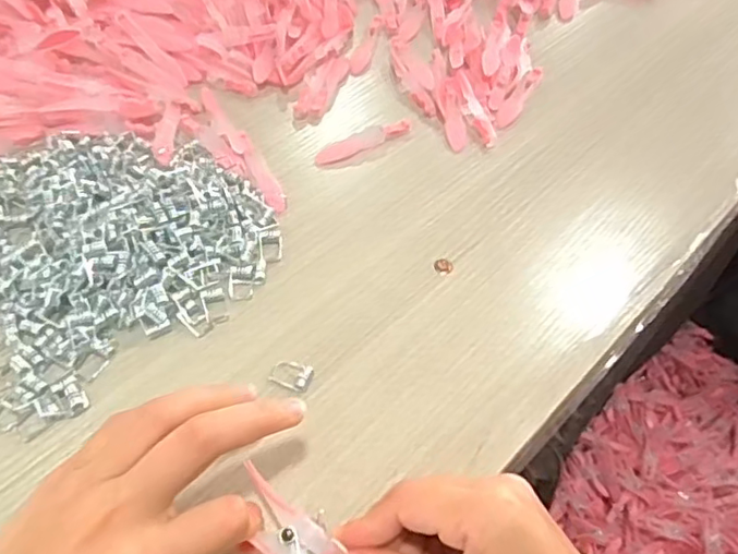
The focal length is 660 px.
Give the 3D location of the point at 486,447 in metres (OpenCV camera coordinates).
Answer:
(0.062, 0.090, 0.348)

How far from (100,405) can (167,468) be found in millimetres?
118

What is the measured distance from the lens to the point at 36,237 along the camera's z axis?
394 millimetres

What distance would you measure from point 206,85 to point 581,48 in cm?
32.2

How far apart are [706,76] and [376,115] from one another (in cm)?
30.2

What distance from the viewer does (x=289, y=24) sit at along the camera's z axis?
533 mm

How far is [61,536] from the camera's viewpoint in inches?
9.70

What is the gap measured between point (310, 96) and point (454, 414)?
270 mm

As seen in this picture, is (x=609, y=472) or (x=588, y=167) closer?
(x=588, y=167)

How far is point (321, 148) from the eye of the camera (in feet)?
1.548

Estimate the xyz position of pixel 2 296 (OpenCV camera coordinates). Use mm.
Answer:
(-209, 11, 372)

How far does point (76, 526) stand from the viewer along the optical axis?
0.247 metres

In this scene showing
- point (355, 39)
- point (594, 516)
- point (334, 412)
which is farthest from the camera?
point (594, 516)

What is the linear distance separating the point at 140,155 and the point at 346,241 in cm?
15.5

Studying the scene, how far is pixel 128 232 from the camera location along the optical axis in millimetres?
391

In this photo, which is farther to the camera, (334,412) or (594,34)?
(594,34)

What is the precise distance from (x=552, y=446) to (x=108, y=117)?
1.782 ft

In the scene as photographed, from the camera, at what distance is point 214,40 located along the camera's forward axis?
1.680ft

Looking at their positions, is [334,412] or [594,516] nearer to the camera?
[334,412]

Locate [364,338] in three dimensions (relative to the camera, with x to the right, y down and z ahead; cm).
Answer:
(-0.3, 3.6, 38.6)

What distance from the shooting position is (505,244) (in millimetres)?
436

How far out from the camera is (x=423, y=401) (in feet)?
1.190

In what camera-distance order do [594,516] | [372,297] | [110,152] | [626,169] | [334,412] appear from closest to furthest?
1. [334,412]
2. [372,297]
3. [110,152]
4. [626,169]
5. [594,516]
